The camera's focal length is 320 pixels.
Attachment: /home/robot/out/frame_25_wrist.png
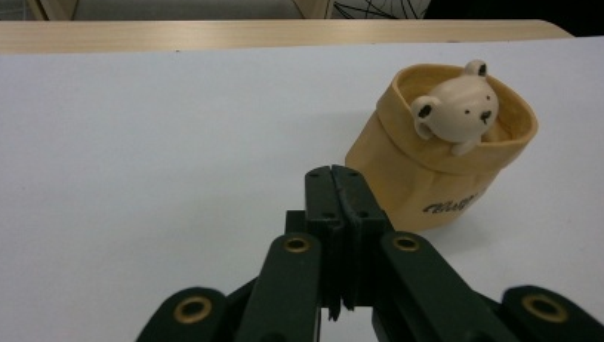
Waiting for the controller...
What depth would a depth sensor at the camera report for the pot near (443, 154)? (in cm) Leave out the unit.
14.4
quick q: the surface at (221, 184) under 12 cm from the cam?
No.
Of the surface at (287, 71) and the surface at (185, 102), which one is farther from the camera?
surface at (287, 71)
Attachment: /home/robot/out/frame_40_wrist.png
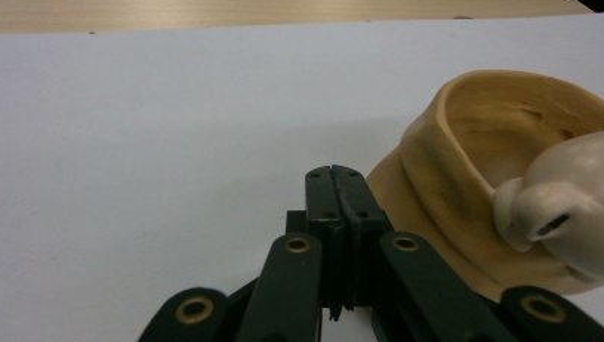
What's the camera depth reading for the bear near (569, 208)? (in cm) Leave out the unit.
6.7
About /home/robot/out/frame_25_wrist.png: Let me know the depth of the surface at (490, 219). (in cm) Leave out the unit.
21.6
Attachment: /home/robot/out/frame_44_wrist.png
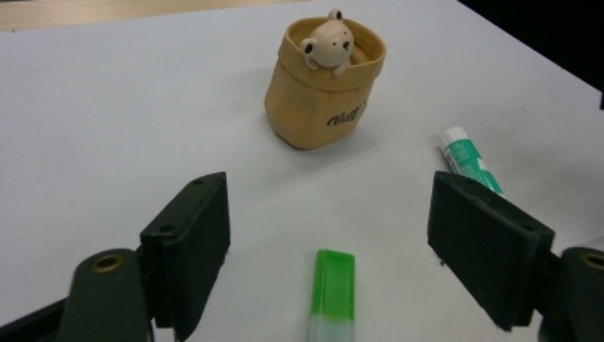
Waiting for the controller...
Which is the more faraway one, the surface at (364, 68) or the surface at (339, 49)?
surface at (364, 68)
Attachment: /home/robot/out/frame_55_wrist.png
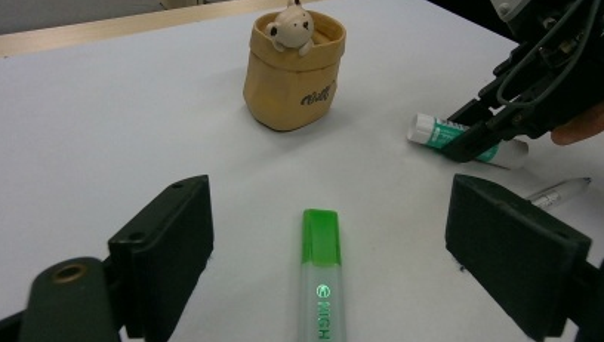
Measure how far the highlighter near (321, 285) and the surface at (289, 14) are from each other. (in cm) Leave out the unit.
17.3
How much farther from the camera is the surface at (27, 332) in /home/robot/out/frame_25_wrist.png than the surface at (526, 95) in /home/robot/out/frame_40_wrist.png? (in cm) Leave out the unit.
3.6
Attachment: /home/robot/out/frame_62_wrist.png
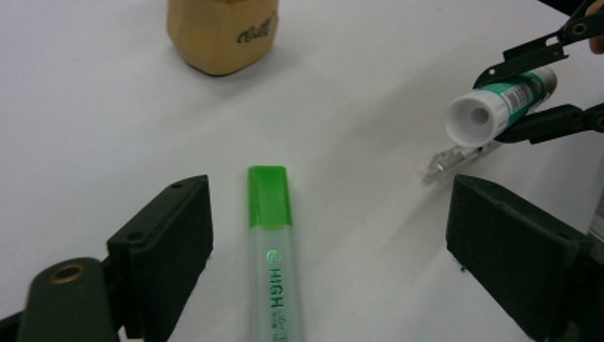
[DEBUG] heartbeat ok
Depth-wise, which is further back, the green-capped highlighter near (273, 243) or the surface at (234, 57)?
surface at (234, 57)
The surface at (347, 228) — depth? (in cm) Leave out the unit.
19.7
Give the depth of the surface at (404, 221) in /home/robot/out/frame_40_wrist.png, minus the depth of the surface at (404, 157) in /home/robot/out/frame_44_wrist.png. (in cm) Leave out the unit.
-18.5
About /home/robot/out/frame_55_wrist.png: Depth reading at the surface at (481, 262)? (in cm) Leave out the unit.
8.4
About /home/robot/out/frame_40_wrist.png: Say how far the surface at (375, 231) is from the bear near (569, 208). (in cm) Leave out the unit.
4.1
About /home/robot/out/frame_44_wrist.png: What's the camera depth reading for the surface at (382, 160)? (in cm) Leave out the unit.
27.2
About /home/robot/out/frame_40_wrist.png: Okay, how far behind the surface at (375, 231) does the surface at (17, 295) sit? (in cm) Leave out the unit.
3.4
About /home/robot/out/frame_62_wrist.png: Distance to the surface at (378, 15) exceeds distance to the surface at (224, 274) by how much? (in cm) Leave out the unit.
16.8
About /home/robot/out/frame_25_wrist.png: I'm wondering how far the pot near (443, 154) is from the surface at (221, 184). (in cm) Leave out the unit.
12.8
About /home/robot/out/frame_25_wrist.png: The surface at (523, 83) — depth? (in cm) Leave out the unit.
34.5
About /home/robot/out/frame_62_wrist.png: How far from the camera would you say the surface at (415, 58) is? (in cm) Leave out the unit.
30.7
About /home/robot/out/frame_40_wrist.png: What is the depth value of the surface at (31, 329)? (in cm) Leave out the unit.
10.6
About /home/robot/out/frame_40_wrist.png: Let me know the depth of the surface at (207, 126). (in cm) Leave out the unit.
17.1
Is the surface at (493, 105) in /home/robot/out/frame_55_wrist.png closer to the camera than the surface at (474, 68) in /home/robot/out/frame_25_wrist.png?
No.
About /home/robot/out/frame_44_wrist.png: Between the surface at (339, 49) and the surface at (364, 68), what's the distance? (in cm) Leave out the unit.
3.6
